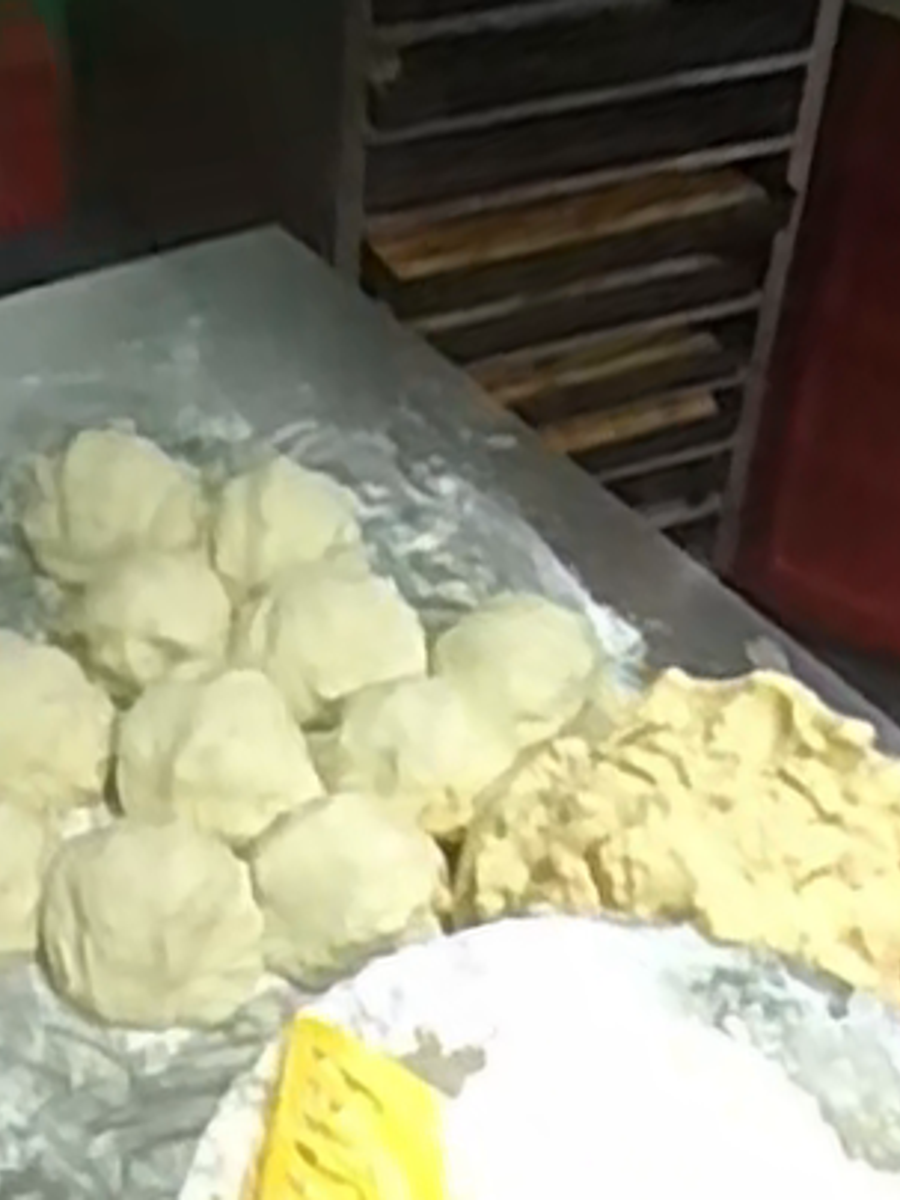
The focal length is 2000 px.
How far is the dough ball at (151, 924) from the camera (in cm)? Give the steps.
Opposite edges: (39, 924), (264, 924)
Physical span ≈ 8.8 cm
Apparent span = 264 − 39 = 225 px
Depth = focal length × physical span / apparent span = 2000 × 8.8 / 225 = 78.2 cm
